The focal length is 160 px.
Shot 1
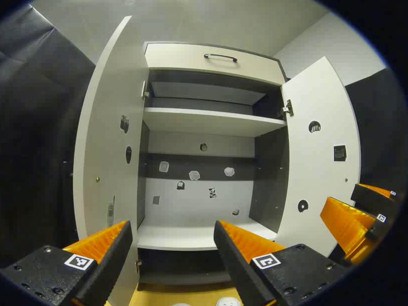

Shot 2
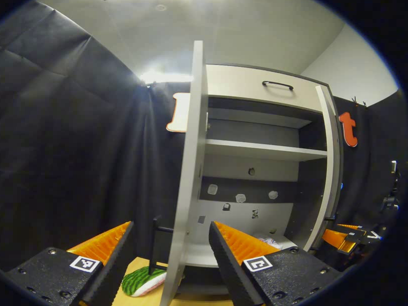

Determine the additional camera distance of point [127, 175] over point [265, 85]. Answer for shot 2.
31.8 centimetres

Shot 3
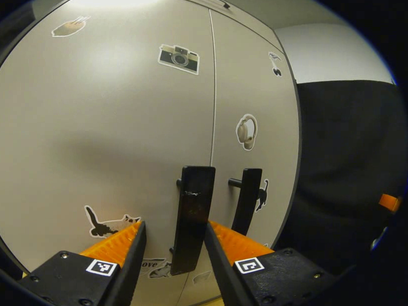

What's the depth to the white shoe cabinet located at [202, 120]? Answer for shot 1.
46.9 centimetres

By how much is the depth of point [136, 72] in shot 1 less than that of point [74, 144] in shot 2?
13.9 centimetres

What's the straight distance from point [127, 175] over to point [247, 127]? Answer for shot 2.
69.2 centimetres

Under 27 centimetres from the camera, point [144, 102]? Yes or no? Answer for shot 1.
no

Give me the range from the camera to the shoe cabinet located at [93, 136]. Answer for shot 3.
10.3 centimetres

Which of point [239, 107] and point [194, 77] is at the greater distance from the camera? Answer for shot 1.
point [239, 107]

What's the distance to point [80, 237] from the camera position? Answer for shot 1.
11.7 centimetres

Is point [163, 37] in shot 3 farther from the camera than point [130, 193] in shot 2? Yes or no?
no

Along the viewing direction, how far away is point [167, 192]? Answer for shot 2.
90.2 centimetres

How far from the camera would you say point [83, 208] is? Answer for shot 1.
12.3 centimetres

